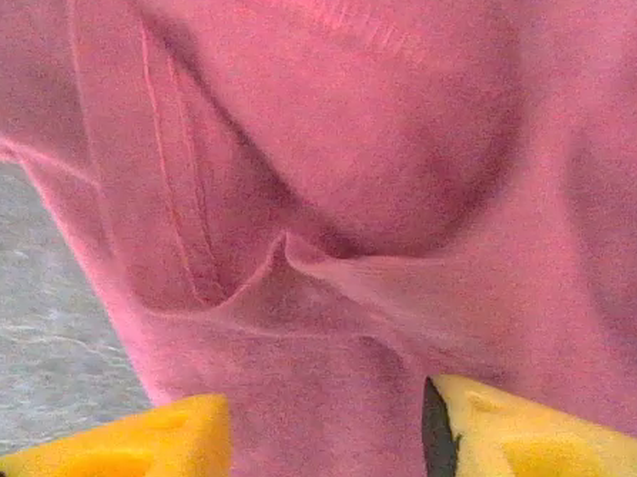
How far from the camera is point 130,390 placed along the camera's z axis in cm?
16.0

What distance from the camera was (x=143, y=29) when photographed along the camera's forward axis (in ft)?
0.438

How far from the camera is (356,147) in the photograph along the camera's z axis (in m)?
0.129

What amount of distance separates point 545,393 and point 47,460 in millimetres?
104

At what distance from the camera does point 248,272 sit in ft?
0.442

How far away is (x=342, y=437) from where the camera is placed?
0.138 meters

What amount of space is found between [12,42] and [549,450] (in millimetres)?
155

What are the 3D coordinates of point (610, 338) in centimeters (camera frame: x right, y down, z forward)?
(6.6, 2.3, 12.8)

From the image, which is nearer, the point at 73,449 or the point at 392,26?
the point at 73,449

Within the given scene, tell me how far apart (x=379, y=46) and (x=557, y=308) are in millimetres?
73

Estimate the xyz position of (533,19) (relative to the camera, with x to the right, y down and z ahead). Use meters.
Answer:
(0.050, -0.051, 0.125)

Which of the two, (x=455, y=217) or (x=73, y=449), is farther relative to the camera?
(x=455, y=217)

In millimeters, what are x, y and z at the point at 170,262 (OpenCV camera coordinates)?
(-35, 6, 134)

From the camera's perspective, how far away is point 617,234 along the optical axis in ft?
0.417

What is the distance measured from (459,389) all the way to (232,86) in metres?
0.086

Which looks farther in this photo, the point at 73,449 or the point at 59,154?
the point at 59,154

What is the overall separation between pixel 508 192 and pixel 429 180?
1.8 cm

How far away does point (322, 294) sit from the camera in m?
0.130

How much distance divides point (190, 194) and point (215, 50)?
35 millimetres

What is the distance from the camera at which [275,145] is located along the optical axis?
0.429 ft

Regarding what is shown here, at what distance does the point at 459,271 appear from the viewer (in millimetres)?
127
